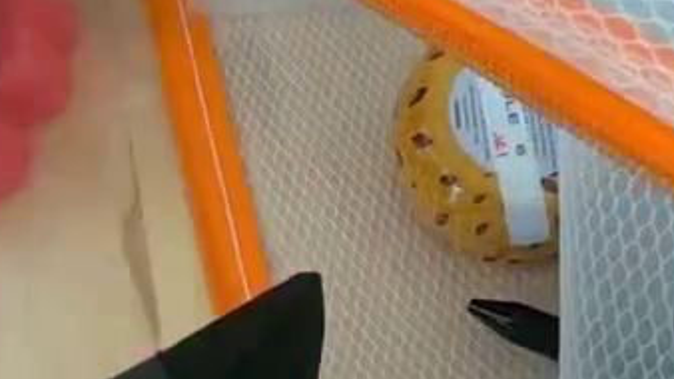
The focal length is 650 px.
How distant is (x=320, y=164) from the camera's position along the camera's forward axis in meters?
0.183

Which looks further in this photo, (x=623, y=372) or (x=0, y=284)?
(x=0, y=284)

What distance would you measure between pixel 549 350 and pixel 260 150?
0.096 metres

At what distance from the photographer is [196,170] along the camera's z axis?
186 mm

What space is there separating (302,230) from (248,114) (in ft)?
0.128

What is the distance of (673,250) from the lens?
10.6 centimetres

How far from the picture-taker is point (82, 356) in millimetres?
177

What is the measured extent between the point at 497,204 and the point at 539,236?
0.043ft

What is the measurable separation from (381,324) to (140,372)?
0.099 meters

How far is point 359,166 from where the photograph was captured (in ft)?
0.594

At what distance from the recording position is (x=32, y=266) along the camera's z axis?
18.8 cm

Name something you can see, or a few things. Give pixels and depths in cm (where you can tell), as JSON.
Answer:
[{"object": "mesh pouch", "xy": [611, 178]}, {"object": "yellow roll", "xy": [479, 154], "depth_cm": 15.4}]

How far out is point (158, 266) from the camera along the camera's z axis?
18.2 centimetres

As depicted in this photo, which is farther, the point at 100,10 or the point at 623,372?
the point at 100,10

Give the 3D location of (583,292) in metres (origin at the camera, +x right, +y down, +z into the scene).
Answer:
(0.049, 0.020, 0.121)

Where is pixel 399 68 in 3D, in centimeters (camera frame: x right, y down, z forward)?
(1.9, -3.5, 18.9)

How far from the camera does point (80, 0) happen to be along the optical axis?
217mm
